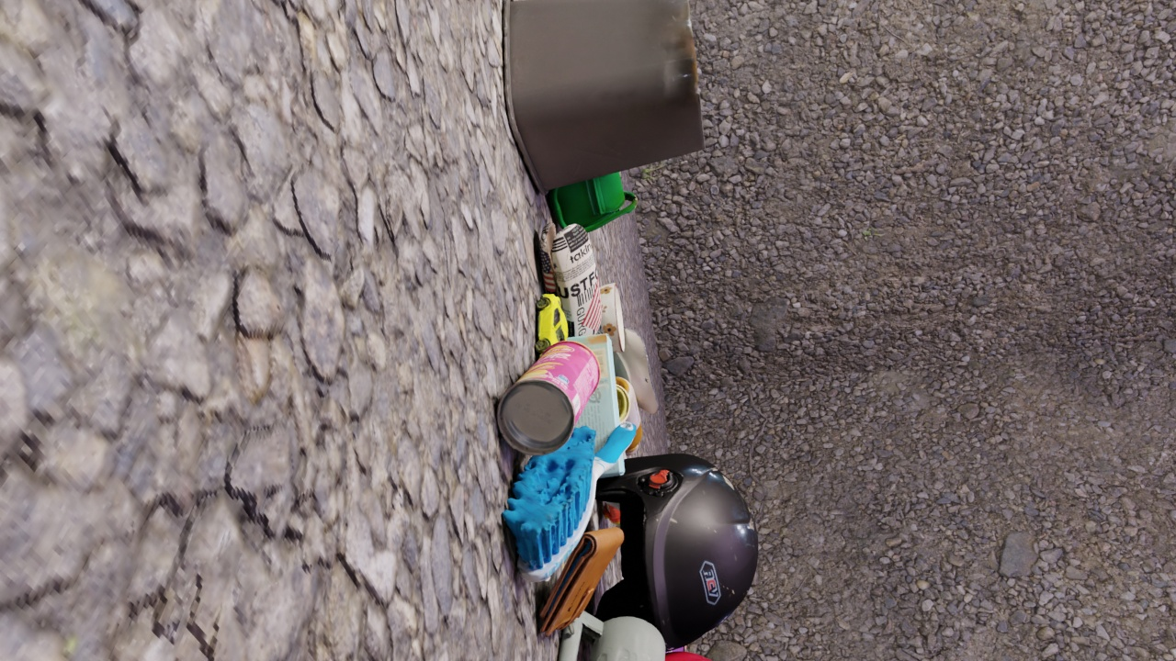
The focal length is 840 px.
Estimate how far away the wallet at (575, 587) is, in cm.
85.4
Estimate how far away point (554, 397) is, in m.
0.79
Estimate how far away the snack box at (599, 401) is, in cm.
102.6
